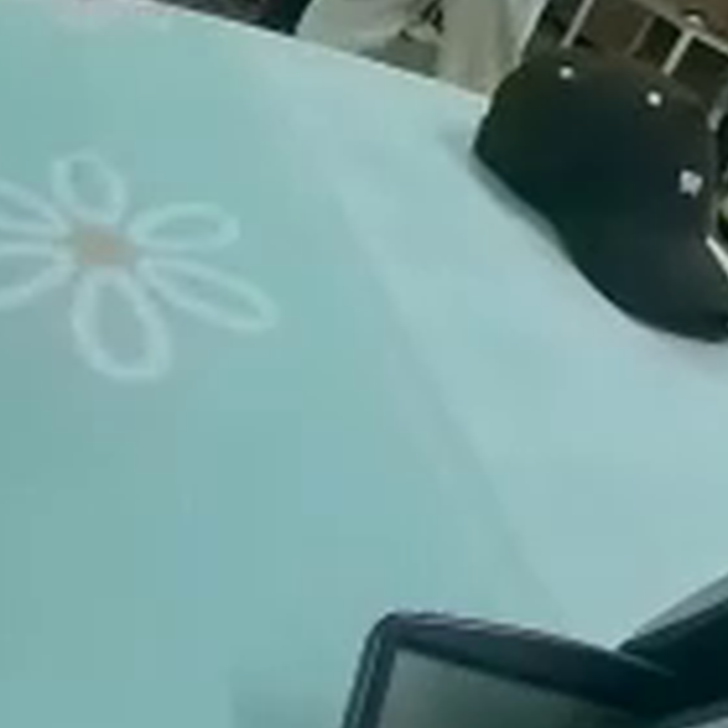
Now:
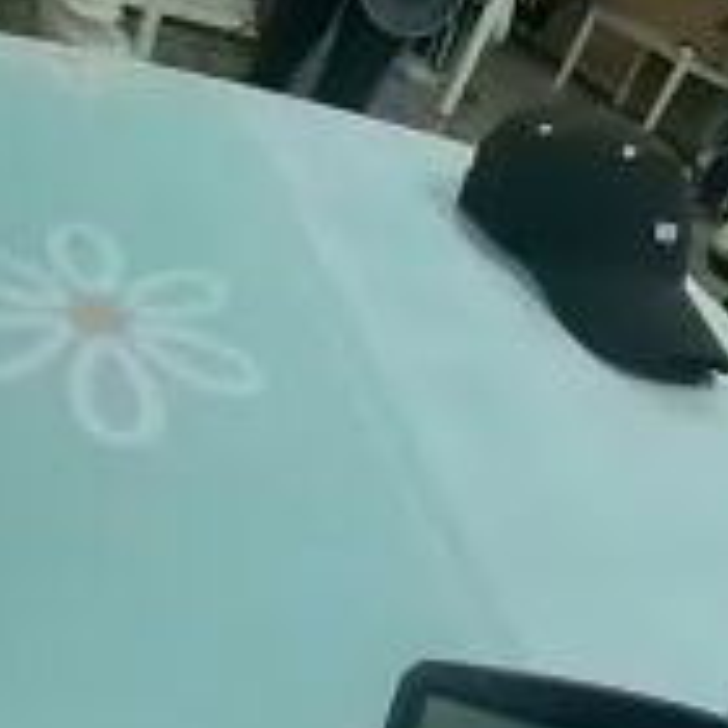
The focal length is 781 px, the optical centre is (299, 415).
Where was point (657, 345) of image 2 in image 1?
[681, 299]
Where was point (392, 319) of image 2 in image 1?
[408, 262]
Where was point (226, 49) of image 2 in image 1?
[226, 4]
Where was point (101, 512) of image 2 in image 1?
[103, 450]
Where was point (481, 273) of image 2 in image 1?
[499, 220]
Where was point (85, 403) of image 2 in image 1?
[88, 335]
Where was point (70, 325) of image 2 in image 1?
[71, 255]
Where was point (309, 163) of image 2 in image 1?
[321, 105]
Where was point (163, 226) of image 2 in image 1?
[169, 160]
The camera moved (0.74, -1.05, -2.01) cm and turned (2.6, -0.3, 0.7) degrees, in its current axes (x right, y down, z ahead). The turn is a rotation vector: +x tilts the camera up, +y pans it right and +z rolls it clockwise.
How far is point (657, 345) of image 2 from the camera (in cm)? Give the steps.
In image 1: (681, 299)
Lens distortion: too large to triangulate
Depth by eye ~ 49.6 cm
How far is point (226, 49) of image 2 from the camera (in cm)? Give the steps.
In image 1: (226, 4)
Lens distortion: too large to triangulate
Depth by eye ~ 333.6 cm
